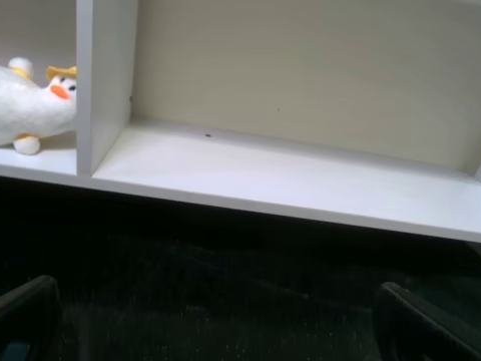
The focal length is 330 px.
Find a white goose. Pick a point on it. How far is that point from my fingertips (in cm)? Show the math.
Where the fingertips would meet: at (217, 284), depth ≈ 9.9 cm
White goose: at (8, 100), depth ≈ 30.3 cm
Forward = object depth - fingertip depth = 30.3 - 9.9 = 20.4 cm
Right of the fingertips ≈ -19.4 cm
Down from the fingertips ≈ -10.8 cm
Total distance = √(forward² + right² + down²) = √(20.4² + (-19.4)² + (-10.8)²) = 30.2 cm
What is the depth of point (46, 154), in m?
0.326
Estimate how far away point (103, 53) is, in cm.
29.4
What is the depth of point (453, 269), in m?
0.426
